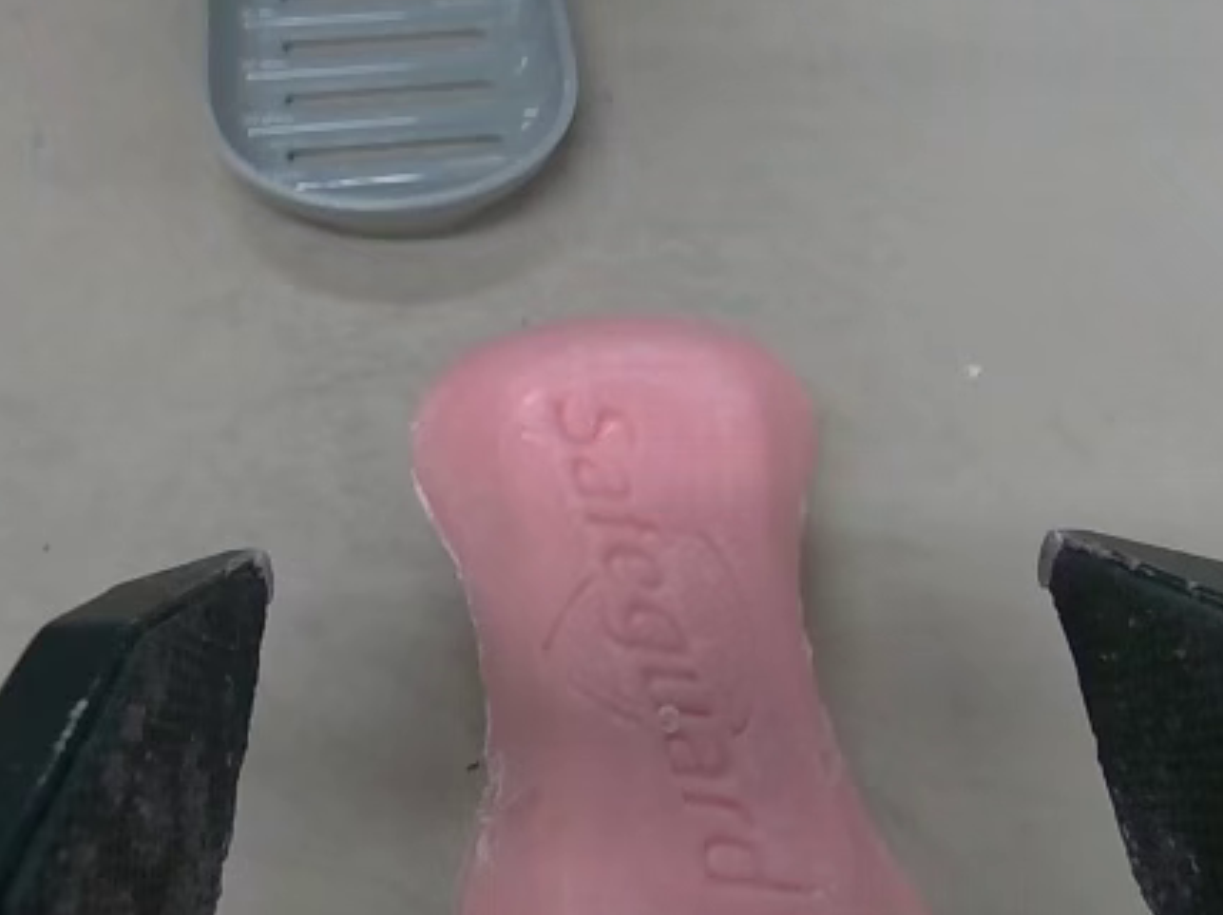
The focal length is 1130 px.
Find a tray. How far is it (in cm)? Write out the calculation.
Position in the image: (394, 27)
Edges: (208, 11), (564, 4)
Size in the image = sqrt((564 - 208)**2 + (11 - 4)**2) = 356 px
Real size ~ 6.1 cm
Depth = focal length * real size / size in the image = 1130 * 6.1 / 356 = 19.4 cm
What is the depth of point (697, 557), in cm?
12.1
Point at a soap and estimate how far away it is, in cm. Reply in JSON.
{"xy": [651, 699], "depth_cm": 11.4}
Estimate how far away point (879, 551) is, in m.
0.147
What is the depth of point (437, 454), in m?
0.134
